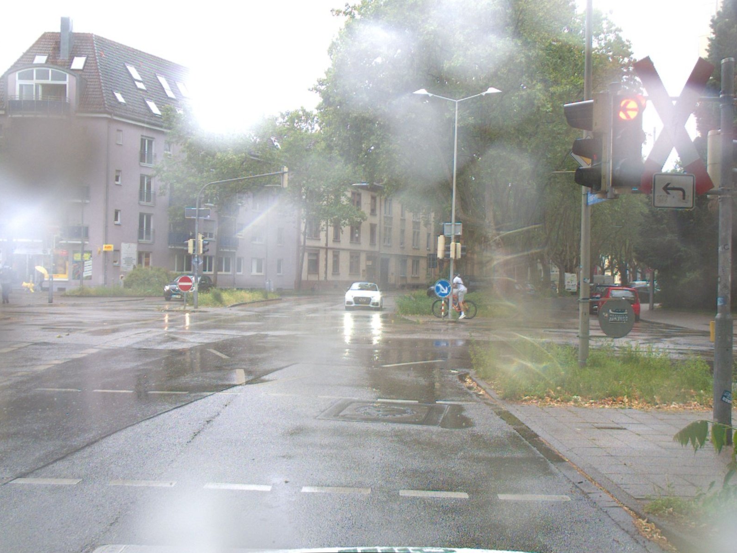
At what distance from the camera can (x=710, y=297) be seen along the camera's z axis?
43.0 metres

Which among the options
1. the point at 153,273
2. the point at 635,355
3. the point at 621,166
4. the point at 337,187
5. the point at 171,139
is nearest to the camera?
the point at 621,166

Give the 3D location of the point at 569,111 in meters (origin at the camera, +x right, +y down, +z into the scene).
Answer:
(1.96, -1.53, 7.28)

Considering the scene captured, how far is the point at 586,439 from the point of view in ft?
23.4

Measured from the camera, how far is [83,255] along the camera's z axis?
1754 inches

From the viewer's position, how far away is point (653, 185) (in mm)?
7032

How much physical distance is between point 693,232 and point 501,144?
14.6m

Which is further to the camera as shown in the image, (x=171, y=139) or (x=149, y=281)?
(x=171, y=139)

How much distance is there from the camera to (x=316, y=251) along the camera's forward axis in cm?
7544

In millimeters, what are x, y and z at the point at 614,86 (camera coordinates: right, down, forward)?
(2335, -1719, 7095)

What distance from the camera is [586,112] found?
7155 mm

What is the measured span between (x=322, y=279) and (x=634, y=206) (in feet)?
229

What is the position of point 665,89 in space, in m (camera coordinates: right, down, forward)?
(2.80, -1.67, 7.03)

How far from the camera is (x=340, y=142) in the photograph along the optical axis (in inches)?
1353

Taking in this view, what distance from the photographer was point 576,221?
7.37m

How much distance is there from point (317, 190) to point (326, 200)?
1.82 metres

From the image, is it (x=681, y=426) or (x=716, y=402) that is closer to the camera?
(x=681, y=426)

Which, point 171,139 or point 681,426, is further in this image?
point 171,139

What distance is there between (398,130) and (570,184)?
89.8 feet

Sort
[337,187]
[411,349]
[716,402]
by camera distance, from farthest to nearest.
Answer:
1. [337,187]
2. [411,349]
3. [716,402]

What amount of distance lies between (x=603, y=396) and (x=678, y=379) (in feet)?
5.48

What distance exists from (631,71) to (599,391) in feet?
13.3

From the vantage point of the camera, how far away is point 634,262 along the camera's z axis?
7.17 m
